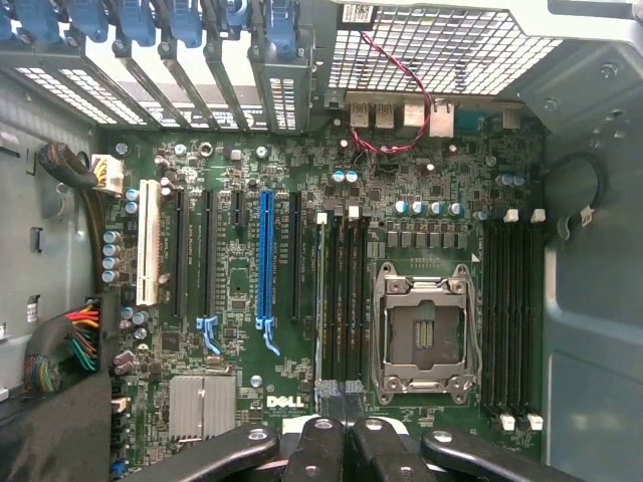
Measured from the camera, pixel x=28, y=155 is eight inches away.
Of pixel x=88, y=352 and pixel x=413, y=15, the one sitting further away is pixel x=88, y=352.
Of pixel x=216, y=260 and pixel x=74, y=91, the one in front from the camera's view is pixel x=74, y=91.
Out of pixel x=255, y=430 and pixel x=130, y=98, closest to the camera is pixel x=255, y=430.
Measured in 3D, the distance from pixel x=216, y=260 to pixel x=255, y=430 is eight inches.
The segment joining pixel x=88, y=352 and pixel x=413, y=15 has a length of ten inches.
